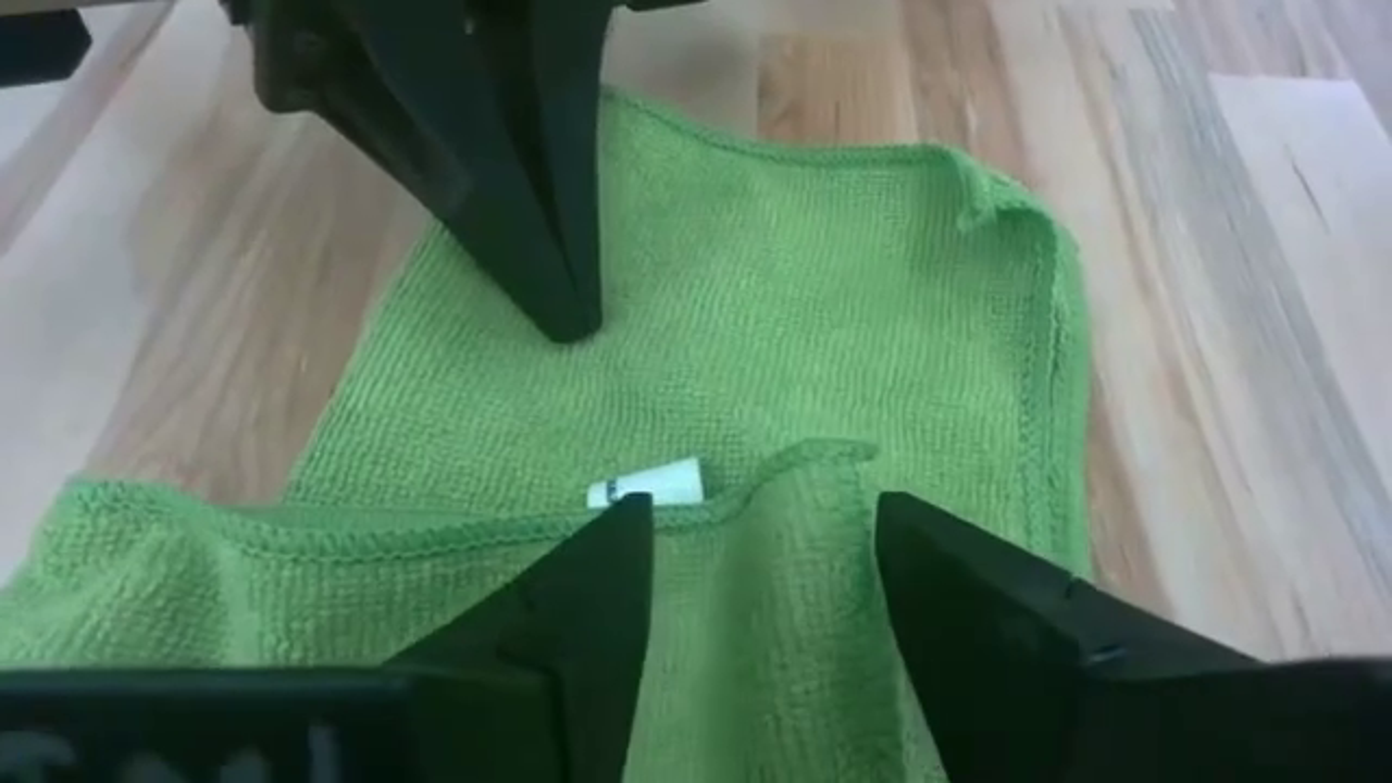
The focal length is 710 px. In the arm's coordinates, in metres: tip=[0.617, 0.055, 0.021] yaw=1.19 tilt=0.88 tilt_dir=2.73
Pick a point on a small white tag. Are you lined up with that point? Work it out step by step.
Small white tag: pixel (668, 481)
Where the gripper would land if lowered straight down: (760, 534)
Gap right in the picture ≈ -0.016 m
Gap up in the picture ≈ 0.016 m
Picture right, in the arm's axes = (cos(yaw), sin(yaw)) = (cos(1.19), sin(1.19)) = (0.372, 0.928)
Picture up, in the arm's axes = (-sin(yaw), cos(yaw)) = (-0.928, 0.372)
Move = gap right × picture right + gap up × picture up = -0.016 × (0.372, 0.928) + 0.016 × (-0.928, 0.372) = (-0.021, -0.009) m
Goal = tip + move = (0.617, 0.055) + (-0.021, -0.009) = (0.596, 0.046) m
Distance to move = √((-0.021)² + (-0.009)²) = 0.023 m
Lined up (within 0.02 m)? 0.023 ≥ 0.02, so no
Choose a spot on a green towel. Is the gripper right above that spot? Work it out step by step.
Green towel: pixel (838, 349)
Where the gripper would land if lowered straight down: (760, 534)
Gap right in the picture ≈ 0.021 m
Gap up in the picture ≈ 0.049 m
Picture right, in the arm's axes = (cos(yaw), sin(yaw)) = (cos(1.19), sin(1.19)) = (0.372, 0.928)
Picture up, in the arm's axes = (-sin(yaw), cos(yaw)) = (-0.928, 0.372)
Move = gap right × picture right + gap up × picture up = 0.021 × (0.372, 0.928) + 0.049 × (-0.928, 0.372) = (-0.038, 0.038) m
Goal = tip + move = (0.617, 0.055) + (-0.038, 0.038) = (0.579, 0.093) m
Distance to move = √((-0.038)² + 0.038²) = 0.054 m
Lined up (within 0.02 m)? 0.054 ≥ 0.02, so no
